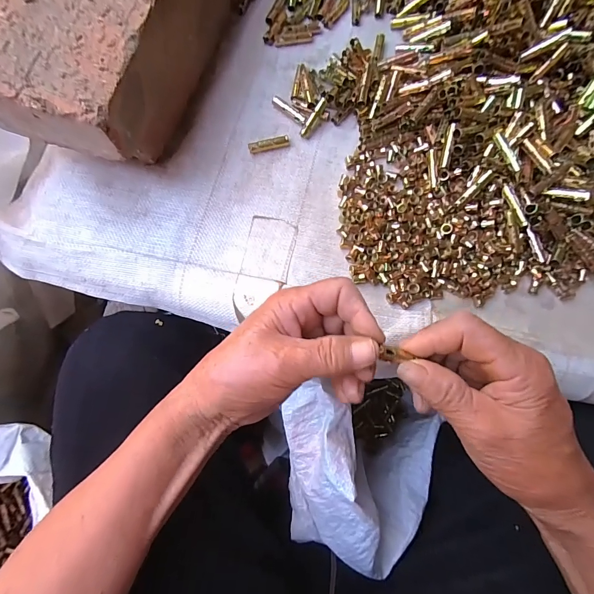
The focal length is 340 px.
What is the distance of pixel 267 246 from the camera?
31.5 cm

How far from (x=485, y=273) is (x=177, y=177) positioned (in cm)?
29.7

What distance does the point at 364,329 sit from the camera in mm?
207

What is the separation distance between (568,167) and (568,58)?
12.7cm

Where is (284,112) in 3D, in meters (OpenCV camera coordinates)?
(-0.013, -0.186, 0.347)

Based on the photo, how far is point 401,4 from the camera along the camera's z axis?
1.212 ft

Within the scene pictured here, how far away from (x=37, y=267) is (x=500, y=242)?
422 millimetres

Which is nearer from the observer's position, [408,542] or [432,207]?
[432,207]

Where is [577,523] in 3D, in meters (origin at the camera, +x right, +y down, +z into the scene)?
(0.149, 0.120, 0.182)

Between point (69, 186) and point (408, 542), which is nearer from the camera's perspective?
point (69, 186)

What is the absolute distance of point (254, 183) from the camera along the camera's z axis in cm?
33.1

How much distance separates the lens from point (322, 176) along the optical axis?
0.336 m

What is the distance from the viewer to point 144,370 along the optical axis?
0.291 metres

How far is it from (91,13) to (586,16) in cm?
42.2

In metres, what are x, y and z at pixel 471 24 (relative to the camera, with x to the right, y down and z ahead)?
(0.174, -0.272, 0.344)

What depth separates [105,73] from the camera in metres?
0.234

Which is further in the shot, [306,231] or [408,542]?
[408,542]

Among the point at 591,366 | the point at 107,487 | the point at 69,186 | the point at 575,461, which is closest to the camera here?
the point at 575,461

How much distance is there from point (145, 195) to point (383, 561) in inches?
18.07

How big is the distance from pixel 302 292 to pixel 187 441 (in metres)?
0.118

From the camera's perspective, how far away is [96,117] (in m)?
0.229

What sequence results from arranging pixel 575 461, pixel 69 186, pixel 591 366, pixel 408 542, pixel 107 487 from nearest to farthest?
pixel 575 461 < pixel 107 487 < pixel 591 366 < pixel 69 186 < pixel 408 542

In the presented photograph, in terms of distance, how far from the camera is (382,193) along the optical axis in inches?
12.75
